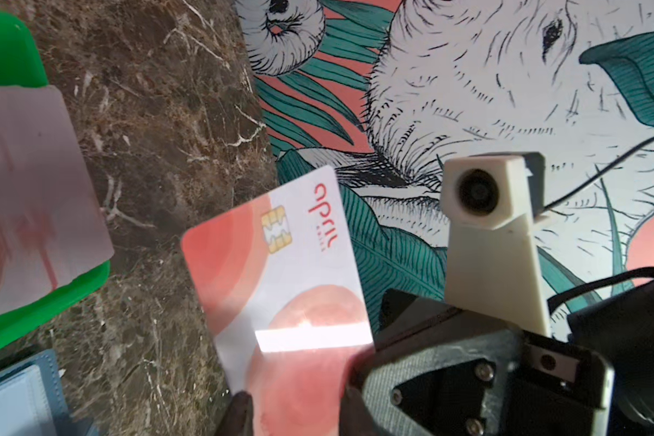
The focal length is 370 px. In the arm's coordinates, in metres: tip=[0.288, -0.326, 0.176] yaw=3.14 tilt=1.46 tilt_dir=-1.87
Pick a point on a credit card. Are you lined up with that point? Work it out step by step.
Credit card: pixel (277, 290)
Where the gripper would land if lowered vertically: (274, 410)
Gap right in the picture ≈ -0.018 m
Gap up in the picture ≈ 0.021 m
Picture right, in the arm's axes = (cos(yaw), sin(yaw)) = (cos(3.14), sin(3.14)) = (-1.000, 0.002)
Picture up, in the arm's axes = (-sin(yaw), cos(yaw)) = (-0.002, -1.000)
Move = gap right × picture right + gap up × picture up = -0.018 × (-1.000, 0.002) + 0.021 × (-0.002, -1.000) = (0.018, -0.021) m
Goal = tip + move = (0.288, -0.326) + (0.018, -0.021) = (0.306, -0.347) m
Length of the move = √(0.018² + (-0.021)²) = 0.028 m
Lined up (within 0.02 m)? 0.028 ≥ 0.02, so no
